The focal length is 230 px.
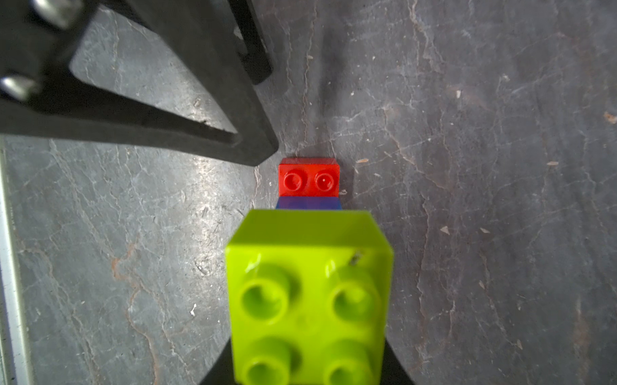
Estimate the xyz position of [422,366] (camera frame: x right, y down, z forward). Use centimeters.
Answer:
(7.6, 10.8, 15.8)

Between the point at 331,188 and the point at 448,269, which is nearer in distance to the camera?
the point at 331,188

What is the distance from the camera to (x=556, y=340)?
6.12 inches

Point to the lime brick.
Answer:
(307, 294)

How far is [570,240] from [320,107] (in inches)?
6.83

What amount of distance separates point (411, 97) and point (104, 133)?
142mm

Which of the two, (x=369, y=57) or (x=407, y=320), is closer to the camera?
(x=369, y=57)

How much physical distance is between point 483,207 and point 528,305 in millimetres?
68

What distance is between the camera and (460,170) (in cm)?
13.9

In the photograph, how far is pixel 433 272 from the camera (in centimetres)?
14.8

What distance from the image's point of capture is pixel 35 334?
0.155m

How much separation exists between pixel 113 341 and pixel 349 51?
233mm

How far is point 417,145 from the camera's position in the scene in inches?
5.39

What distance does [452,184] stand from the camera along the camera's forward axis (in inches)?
5.53

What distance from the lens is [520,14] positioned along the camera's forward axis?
127mm

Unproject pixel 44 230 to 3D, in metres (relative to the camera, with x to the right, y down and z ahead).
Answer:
(-0.171, 0.023, 0.145)

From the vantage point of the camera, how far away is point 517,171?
140 millimetres

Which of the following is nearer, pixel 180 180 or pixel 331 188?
pixel 331 188
